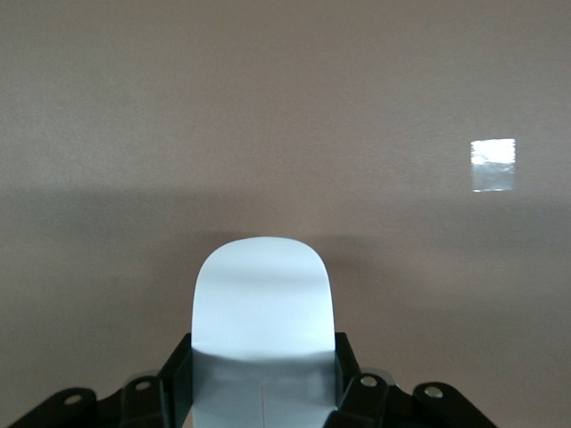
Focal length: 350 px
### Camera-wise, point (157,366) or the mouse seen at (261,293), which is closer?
mouse seen at (261,293)

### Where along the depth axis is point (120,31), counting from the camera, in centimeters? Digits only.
18.9

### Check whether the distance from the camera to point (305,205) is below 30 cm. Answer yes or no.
yes

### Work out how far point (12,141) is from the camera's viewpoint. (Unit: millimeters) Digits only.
197

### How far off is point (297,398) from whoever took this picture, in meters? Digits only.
0.135

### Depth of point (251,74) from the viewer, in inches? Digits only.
7.5

